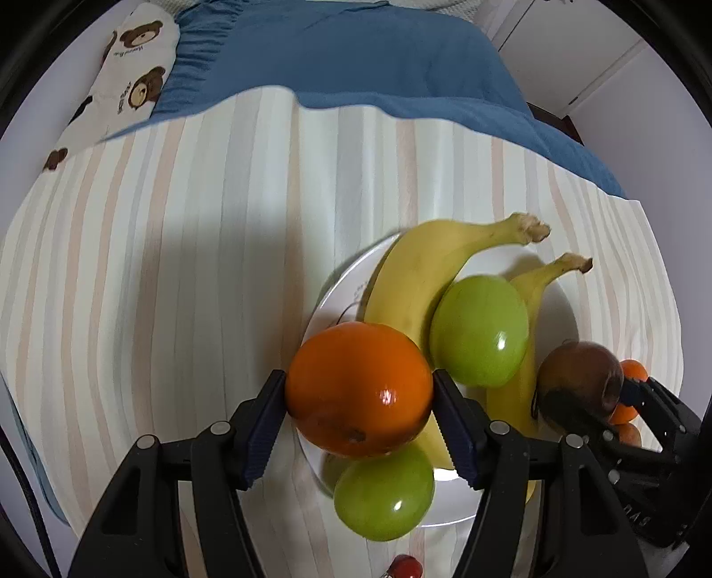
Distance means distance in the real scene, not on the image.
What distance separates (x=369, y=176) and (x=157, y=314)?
0.129m

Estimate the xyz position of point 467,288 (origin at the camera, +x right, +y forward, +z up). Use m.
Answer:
(0.048, 0.113, 0.006)

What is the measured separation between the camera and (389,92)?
0.502 meters

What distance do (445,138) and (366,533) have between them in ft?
0.720

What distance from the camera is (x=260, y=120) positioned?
111 mm

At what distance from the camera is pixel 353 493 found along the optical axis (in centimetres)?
10.0

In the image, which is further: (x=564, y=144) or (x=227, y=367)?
(x=564, y=144)

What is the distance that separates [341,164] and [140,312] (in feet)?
0.422

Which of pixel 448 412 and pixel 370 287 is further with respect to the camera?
pixel 370 287

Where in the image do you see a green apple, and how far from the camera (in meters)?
(478,331), 0.107 meters

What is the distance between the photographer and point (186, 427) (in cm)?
10.6

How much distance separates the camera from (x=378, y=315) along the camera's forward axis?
125 mm

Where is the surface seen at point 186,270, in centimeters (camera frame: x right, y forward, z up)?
(-8.4, 11.2, 1.5)

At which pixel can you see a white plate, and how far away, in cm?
(559,306), 14.4 cm

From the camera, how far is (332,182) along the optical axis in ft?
0.418

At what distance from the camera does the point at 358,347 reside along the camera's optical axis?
0.092 meters

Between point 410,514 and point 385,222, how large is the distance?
0.465 ft

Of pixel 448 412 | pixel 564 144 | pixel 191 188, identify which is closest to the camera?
pixel 448 412

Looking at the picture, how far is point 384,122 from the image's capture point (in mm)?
130
